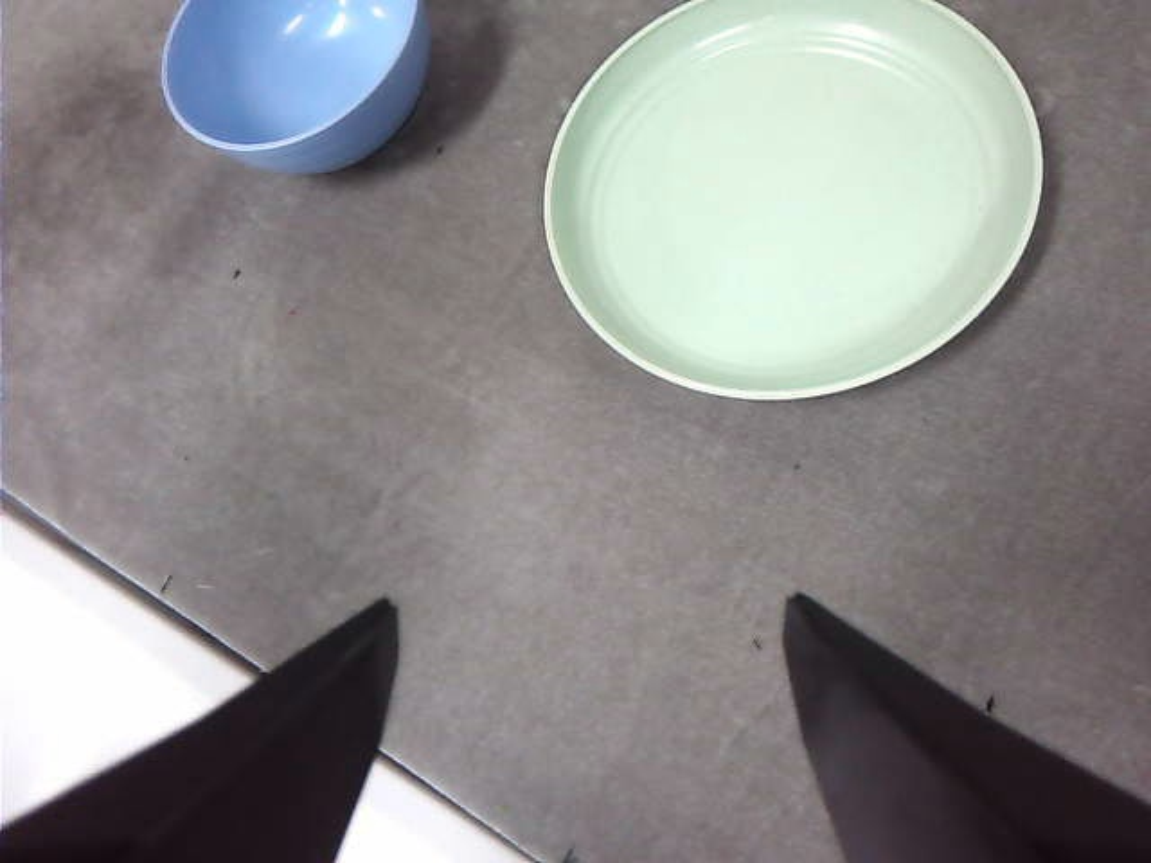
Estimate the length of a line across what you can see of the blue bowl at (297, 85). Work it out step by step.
Physical span ≈ 12.4 cm
Edges: (164, 86), (421, 86)
Apparent span = 421 - 164 = 257 px
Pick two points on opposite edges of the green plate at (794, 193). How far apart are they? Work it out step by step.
Physical span ≈ 19.8 cm
Edges: (545, 199), (1038, 199)
Apparent span = 1038 - 545 = 493 px
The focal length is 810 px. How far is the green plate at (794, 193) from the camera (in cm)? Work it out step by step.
Distance from the camera = focal length × physical span / apparent span = 810 × 19.8 / 493 = 32.5 cm
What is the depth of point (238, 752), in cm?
8.0
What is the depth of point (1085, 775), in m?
0.075
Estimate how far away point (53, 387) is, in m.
0.425
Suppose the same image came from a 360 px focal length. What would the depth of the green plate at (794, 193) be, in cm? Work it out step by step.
Distance from the camera = focal length × physical span / apparent span = 360 × 19.8 / 493 = 14.5 cm
